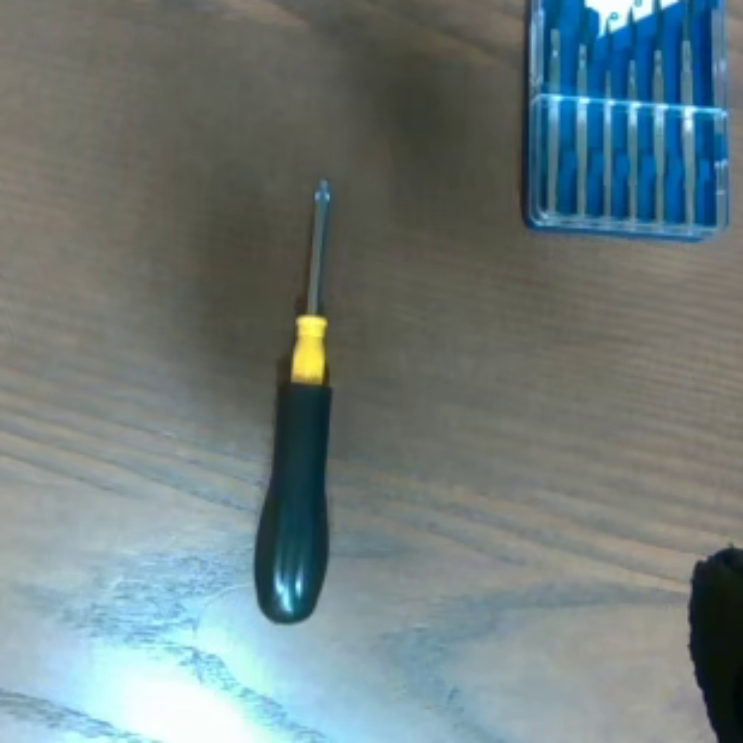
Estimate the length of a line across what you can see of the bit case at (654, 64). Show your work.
True size ≈ 7.3 cm
Opposite edges: (530, 61), (725, 66)
Size in pixels = √((725 - 530)² + (66 - 61)²) = 195 px
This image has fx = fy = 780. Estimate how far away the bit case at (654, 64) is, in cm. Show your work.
Distance = focal length × true size / size in pixels = 780 × 7.3 / 195 = 29.2 cm
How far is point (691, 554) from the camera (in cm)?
26.9
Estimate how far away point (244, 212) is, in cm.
28.5
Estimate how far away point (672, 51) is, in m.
0.29
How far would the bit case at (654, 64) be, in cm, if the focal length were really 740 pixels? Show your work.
Distance = focal length × true size / size in pixels = 740 × 7.3 / 195 = 27.7 cm
